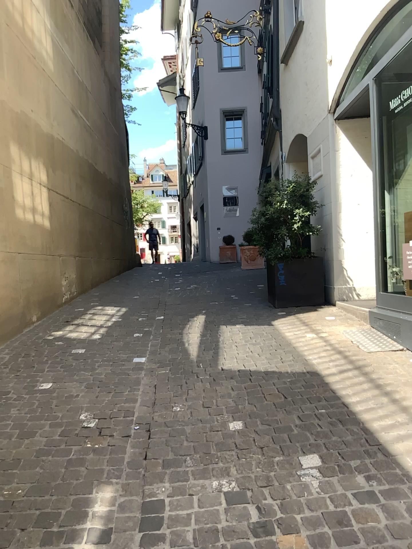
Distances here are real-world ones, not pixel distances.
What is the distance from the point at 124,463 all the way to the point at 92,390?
101 cm

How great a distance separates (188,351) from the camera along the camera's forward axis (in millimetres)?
4102

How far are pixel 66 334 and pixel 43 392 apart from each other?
163 centimetres

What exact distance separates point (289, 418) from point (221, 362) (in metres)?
1.13

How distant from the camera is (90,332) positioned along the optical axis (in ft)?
16.0

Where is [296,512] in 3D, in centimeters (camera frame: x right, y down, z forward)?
(36, 98, 188)

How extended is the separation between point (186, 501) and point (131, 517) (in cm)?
24

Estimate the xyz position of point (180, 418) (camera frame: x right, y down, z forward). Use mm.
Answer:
(-162, 885, 2795)

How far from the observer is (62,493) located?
208 cm

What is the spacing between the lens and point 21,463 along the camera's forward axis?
2.31 metres

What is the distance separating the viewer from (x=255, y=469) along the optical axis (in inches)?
86.5

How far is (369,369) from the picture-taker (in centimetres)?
337

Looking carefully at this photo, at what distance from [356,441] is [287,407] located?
0.54 metres

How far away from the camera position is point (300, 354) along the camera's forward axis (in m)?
3.80

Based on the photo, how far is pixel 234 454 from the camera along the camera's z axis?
92.2 inches

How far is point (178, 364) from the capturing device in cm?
377

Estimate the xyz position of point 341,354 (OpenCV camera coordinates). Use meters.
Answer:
(1.09, 0.66, 3.73)
